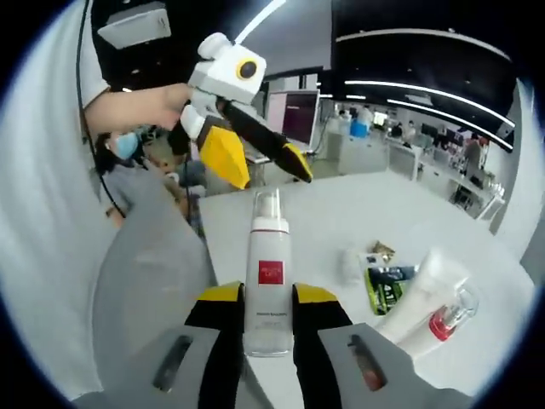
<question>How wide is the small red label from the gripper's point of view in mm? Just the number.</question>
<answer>14</answer>
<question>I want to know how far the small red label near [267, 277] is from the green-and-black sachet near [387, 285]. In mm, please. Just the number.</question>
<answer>323</answer>
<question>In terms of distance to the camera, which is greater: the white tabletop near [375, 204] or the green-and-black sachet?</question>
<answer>white tabletop</answer>
